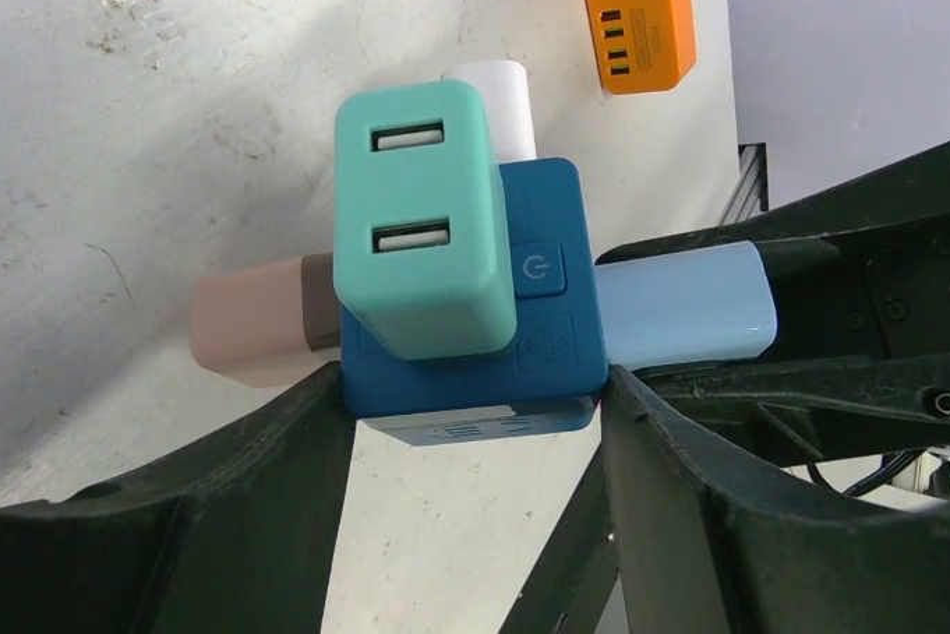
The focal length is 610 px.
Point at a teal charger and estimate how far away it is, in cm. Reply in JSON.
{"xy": [420, 232], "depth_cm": 9.8}
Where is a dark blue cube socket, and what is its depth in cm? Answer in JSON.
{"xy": [523, 390], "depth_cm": 12.9}
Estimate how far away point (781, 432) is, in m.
0.183
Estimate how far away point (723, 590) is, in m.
0.064
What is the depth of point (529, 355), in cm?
13.1
